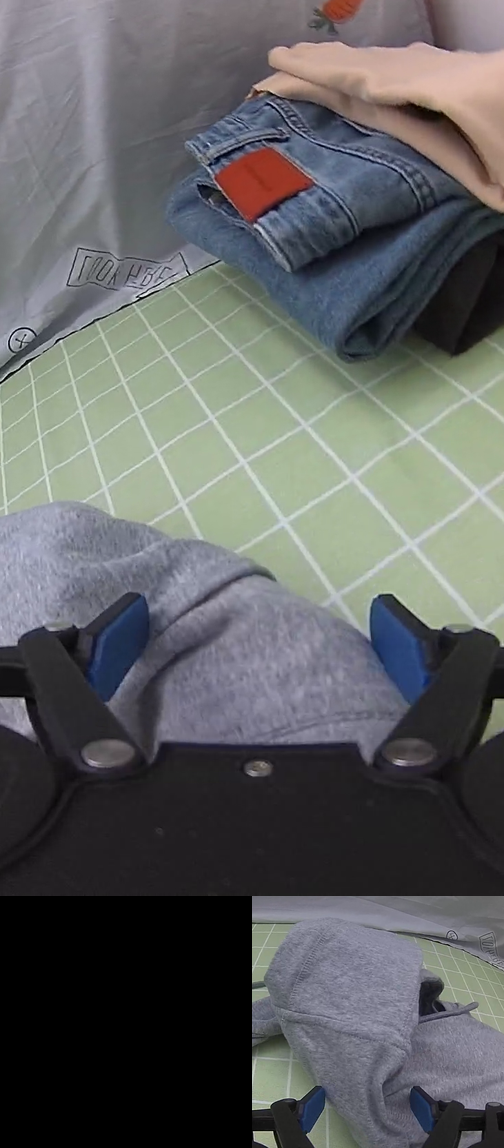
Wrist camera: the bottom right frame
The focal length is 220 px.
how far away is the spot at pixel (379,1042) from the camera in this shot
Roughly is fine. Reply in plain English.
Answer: Maybe 122 millimetres.
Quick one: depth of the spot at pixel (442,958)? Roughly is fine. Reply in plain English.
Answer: It's 395 millimetres away.
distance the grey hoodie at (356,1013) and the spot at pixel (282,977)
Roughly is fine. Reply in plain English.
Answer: Straight line: 59 millimetres.
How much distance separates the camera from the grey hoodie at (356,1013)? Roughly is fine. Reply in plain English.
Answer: It's about 129 millimetres away.
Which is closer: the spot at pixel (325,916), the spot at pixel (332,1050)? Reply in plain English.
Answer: It looks like the spot at pixel (332,1050) is nearer.
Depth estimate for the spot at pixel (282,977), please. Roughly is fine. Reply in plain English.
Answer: About 139 millimetres from the camera.
